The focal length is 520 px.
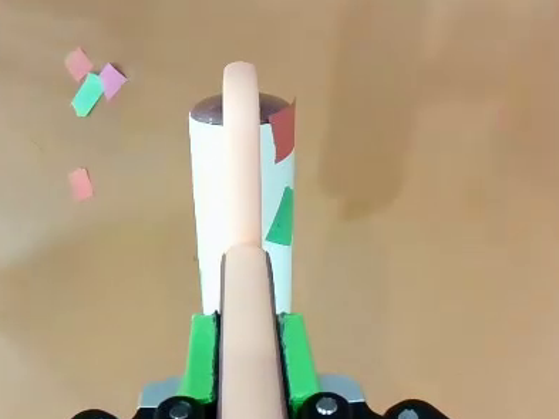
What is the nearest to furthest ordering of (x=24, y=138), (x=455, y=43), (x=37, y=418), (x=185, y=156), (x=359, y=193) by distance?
1. (x=455, y=43)
2. (x=359, y=193)
3. (x=185, y=156)
4. (x=24, y=138)
5. (x=37, y=418)

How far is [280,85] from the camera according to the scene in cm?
34.0

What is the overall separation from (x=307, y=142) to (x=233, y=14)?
0.106 m

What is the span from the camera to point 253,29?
13.43 inches

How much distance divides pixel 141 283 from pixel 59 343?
0.426ft

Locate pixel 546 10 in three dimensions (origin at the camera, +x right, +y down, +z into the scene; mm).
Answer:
(166, -124, 274)

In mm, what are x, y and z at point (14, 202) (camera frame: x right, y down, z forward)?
(-250, -9, 445)

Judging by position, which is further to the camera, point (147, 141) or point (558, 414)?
point (147, 141)

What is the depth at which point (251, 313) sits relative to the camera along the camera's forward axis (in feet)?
0.556

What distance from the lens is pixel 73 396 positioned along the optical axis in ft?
1.511

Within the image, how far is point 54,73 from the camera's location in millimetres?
406

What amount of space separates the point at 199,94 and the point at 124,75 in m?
0.070

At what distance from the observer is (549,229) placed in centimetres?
29.5

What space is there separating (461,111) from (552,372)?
18.6 cm

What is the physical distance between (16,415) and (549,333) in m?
0.544

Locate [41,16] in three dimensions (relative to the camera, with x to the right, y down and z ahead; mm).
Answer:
(-208, -174, 402)

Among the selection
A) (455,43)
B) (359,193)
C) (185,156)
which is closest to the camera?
(455,43)

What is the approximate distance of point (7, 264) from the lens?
464 mm

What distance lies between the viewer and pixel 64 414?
46.9 cm

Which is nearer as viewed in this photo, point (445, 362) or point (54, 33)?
point (445, 362)

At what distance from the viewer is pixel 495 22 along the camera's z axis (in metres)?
0.287

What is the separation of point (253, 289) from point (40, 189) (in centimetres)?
32.8

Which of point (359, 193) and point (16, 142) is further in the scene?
point (16, 142)
